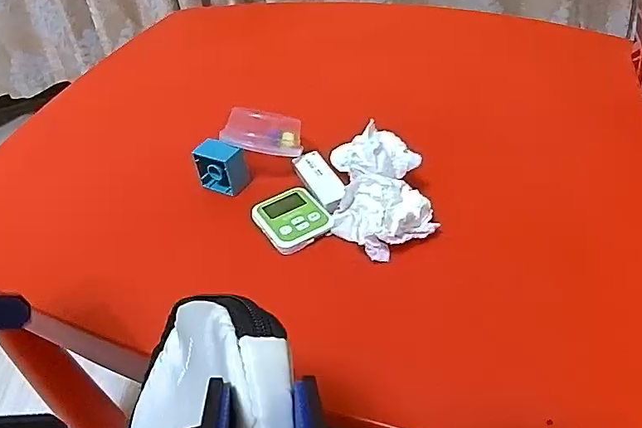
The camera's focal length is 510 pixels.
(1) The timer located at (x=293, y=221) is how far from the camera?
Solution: 314 millimetres
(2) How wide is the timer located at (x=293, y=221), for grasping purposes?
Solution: 42 millimetres
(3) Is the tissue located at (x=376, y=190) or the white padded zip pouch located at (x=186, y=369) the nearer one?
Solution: The white padded zip pouch
